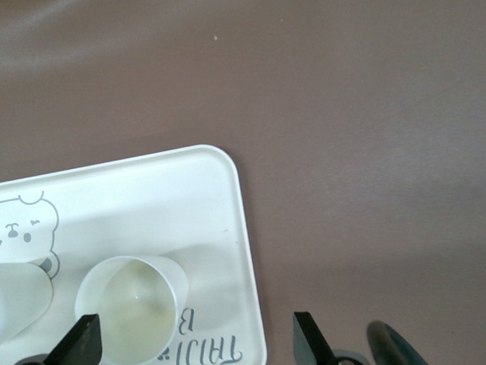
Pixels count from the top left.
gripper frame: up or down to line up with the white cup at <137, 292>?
Down

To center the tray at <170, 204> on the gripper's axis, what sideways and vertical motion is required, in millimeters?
Left 33 millimeters, then up 38 millimeters

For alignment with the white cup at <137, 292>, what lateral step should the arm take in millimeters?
Left 63 millimeters

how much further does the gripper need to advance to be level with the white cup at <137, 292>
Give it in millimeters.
Approx. 137 millimeters

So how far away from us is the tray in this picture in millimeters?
Approx. 310 millimeters

